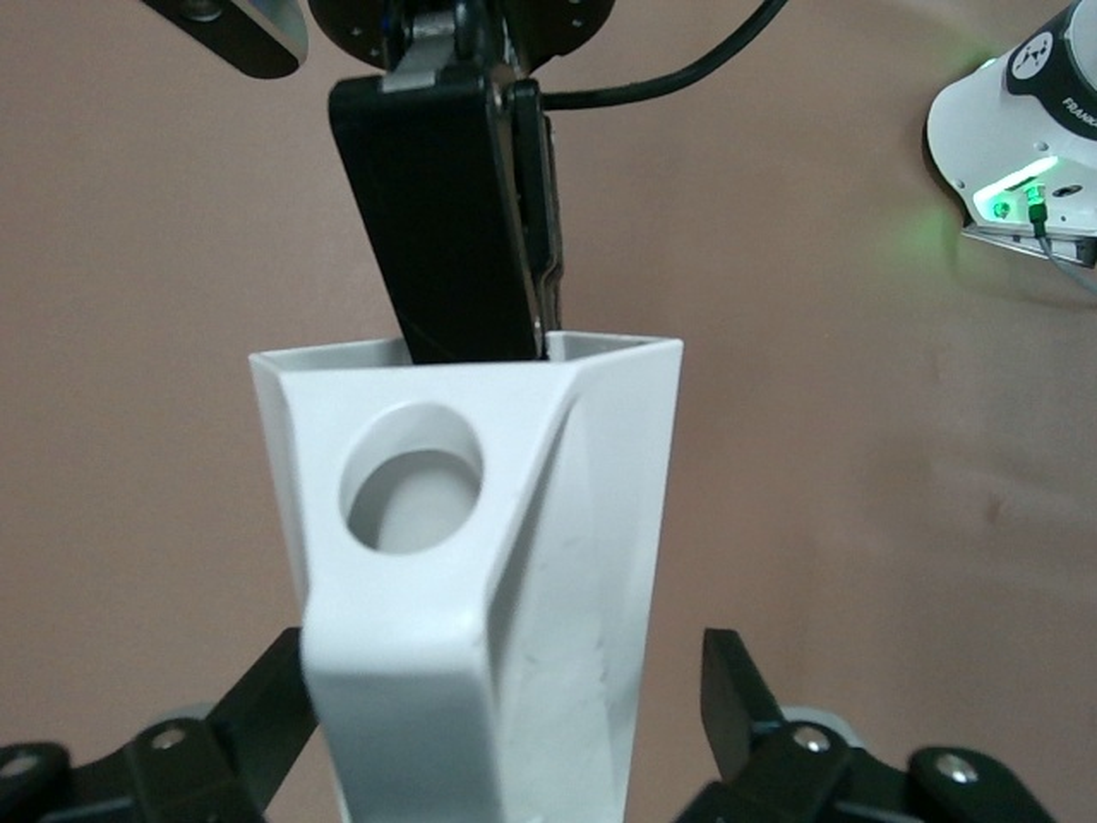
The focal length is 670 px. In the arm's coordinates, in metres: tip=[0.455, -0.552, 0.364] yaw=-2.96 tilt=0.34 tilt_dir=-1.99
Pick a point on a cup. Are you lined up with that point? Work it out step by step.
Cup: at (480, 585)
Going straight down, the gripper lands at: (512, 670)
Offset right in the picture ≈ -0.014 m
Offset up in the picture ≈ 0.024 m
Picture right, in the arm's axes = (cos(yaw), sin(yaw)) = (cos(-2.96), sin(-2.96)) = (-0.984, -0.181)
Picture up, in the arm's axes = (-sin(yaw), cos(yaw)) = (0.181, -0.984)
Move = offset right · picture right + offset up · picture up = -0.014 · (-0.984, -0.181) + 0.024 · (0.181, -0.984) = (0.018, -0.021) m
New position = tip + move = (0.455, -0.552) + (0.018, -0.021) = (0.473, -0.573) m
Distance to move = √(0.018² + (-0.021)²) = 0.028 m
Lined up (within 0.02 m)? 0.028 ≥ 0.02, so no
